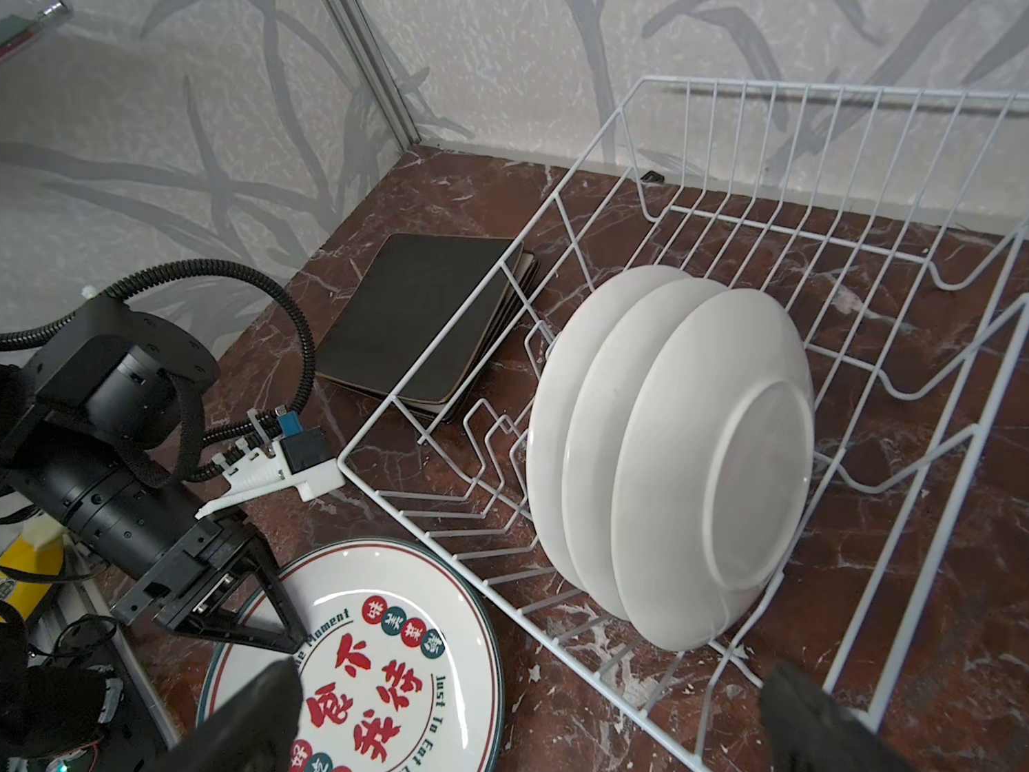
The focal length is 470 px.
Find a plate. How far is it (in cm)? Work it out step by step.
Position in the image: (603, 409)
Opposite edges: (581, 580), (668, 284)
Apparent size = sqrt((668 - 581)**2 + (580 - 284)**2) = 309 px
Real size ~ 15.4 cm
Depth = focal length * real size / apparent size = 470 * 15.4 / 309 = 23.4 cm
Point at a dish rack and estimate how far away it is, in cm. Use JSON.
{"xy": [823, 194], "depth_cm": 47.6}
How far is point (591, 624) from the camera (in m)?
0.35
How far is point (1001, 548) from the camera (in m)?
0.30
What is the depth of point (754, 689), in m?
0.30
